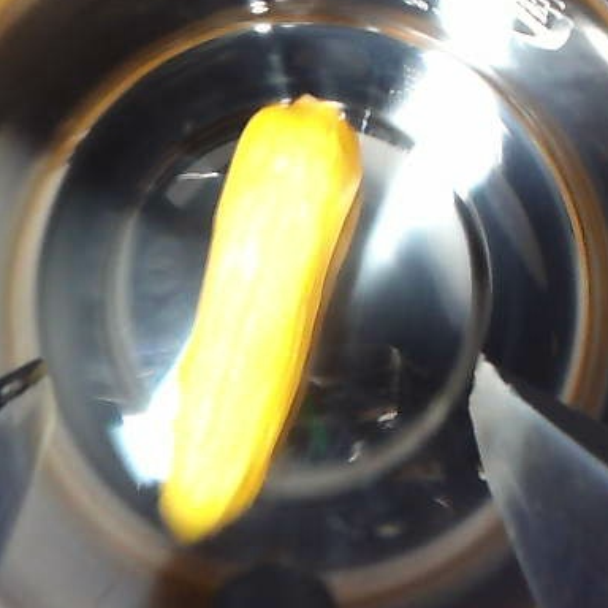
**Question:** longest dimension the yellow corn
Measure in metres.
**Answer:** The longest visible dimension of the yellow corn is 0.133 m.

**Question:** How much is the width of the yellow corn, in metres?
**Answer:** In reality, the yellow corn is 0.034 m wide.

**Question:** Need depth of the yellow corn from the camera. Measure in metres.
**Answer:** The depth of the yellow corn is 0.198 m.

